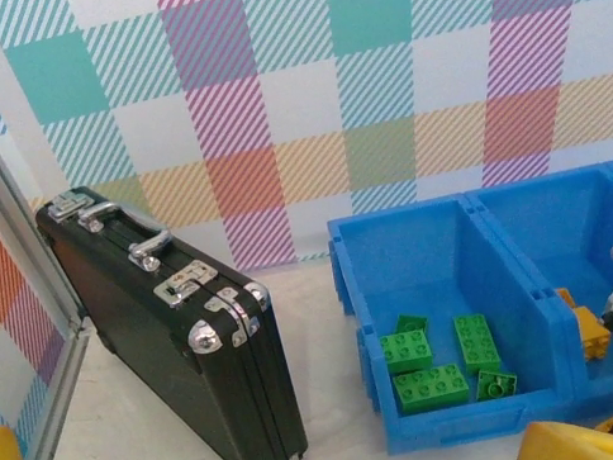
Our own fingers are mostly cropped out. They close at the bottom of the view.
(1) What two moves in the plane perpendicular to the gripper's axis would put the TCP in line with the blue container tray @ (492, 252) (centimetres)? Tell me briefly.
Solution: You'd move 22.2cm right and 12.9cm down.
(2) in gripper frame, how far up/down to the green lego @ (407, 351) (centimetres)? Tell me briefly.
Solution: It's 21.2cm down.
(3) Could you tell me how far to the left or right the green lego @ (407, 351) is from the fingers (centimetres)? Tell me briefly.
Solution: 13.7cm right to line up with the green lego @ (407, 351).
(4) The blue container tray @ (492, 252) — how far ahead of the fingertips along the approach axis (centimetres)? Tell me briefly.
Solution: Approx. 36.9cm.
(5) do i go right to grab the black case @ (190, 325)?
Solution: no
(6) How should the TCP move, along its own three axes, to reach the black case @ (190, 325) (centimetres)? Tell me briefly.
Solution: The gripper should go 4.7cm left, 10.3cm down and 20.2cm forward.
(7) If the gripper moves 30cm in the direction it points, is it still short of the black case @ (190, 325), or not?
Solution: no
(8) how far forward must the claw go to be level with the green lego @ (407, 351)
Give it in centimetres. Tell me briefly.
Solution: 32.3cm ahead.
